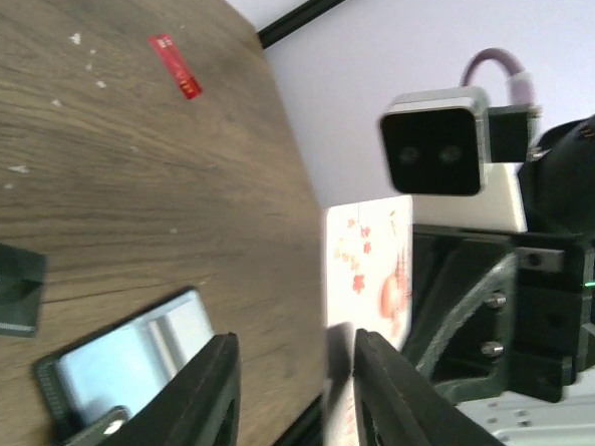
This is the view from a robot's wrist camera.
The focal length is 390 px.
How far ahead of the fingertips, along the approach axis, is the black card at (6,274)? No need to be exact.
12 cm
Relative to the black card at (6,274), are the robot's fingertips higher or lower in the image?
Lower
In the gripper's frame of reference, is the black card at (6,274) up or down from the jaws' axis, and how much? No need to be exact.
Down by 6 cm
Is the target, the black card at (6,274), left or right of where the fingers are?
Left
